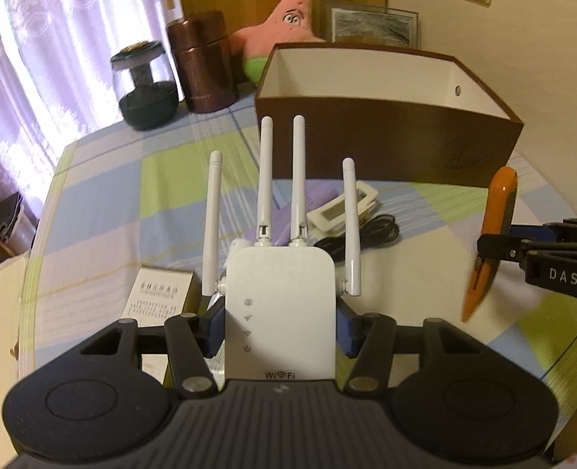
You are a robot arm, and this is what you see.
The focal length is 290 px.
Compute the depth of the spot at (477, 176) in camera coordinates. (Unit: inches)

12.9 inches

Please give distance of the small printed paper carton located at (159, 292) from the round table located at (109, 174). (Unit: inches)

11.6 inches

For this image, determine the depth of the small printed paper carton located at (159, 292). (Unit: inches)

9.1 inches

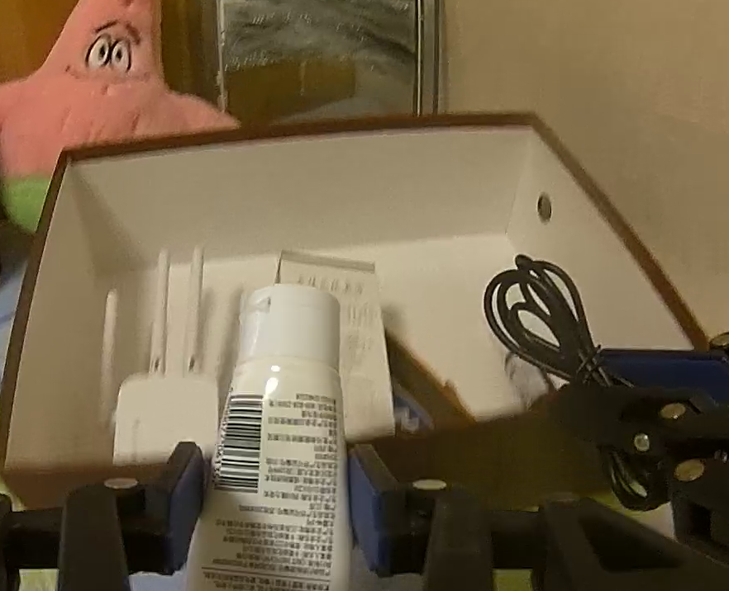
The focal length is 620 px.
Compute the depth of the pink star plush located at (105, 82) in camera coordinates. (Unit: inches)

15.6 inches

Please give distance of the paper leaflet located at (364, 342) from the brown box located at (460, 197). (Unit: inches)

7.7 inches

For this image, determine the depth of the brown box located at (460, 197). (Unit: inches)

18.7 inches

